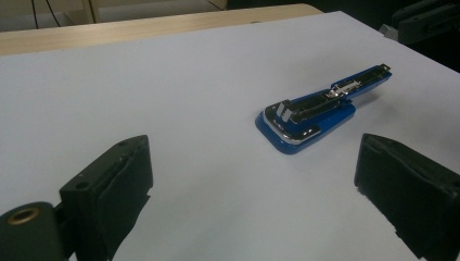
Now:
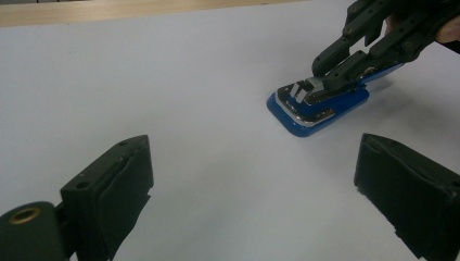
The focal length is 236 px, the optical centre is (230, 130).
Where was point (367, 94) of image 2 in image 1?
[353, 109]
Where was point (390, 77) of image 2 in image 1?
[374, 92]
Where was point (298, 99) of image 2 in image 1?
[284, 118]
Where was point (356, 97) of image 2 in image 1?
[342, 113]
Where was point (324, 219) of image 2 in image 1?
[311, 235]
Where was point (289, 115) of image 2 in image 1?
[276, 134]
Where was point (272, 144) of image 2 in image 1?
[261, 162]
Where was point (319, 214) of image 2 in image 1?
[306, 231]
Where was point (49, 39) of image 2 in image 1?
[45, 66]
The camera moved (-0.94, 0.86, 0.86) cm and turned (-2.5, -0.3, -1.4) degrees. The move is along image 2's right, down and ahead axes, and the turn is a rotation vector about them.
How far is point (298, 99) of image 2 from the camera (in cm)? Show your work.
Same point in image 1: (284, 118)
Lens distortion: small
Without the rotation = (284, 118) rotated by (2.5, 0.3, 1.4) degrees = (286, 109)
Shift in x = 286 - 298 = -12 px
Pixels from centre = 286 - 230 = 56 px
Depth = (focal length · move right - pixels from centre · move ahead) / shift = (236 · (-0.94) - 56 · 0.86) / (-12) = (-221.84 - 48.16) / (-12) = -270 / (-12) = 22.5 cm
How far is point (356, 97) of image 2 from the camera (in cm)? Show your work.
Same point in image 1: (342, 113)
Lens distortion: small
Without the rotation = (342, 113) rotated by (2.5, 0.3, 1.4) degrees = (344, 105)
Shift in x = 344 - 356 = -12 px
Pixels from centre = 344 - 230 = 114 px
Depth = (focal length · move right - pixels from centre · move ahead) / shift = (236 · (-0.94) - 114 · 0.86) / (-12) = (-221.84 - 98.04) / (-12) = -319.88 / (-12) = 26.7 cm
